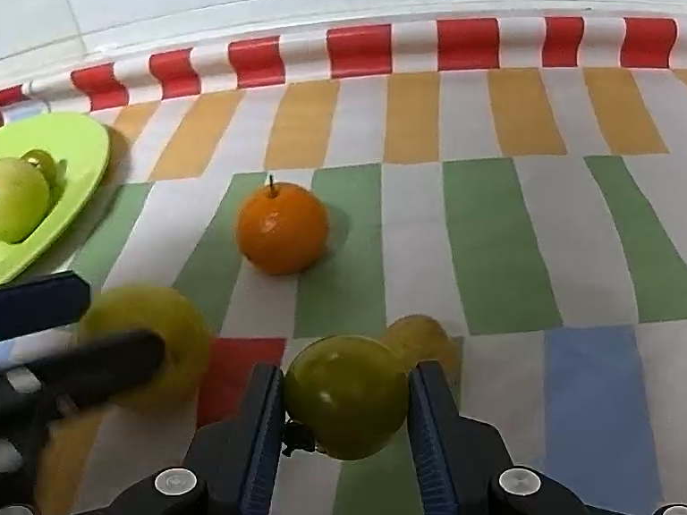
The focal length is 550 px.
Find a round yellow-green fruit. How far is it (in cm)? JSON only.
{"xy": [344, 387], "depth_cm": 11.0}
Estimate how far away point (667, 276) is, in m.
0.21
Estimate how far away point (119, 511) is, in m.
0.07
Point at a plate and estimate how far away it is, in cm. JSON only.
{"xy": [71, 137], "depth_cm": 34.9}
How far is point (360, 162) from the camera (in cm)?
29.9
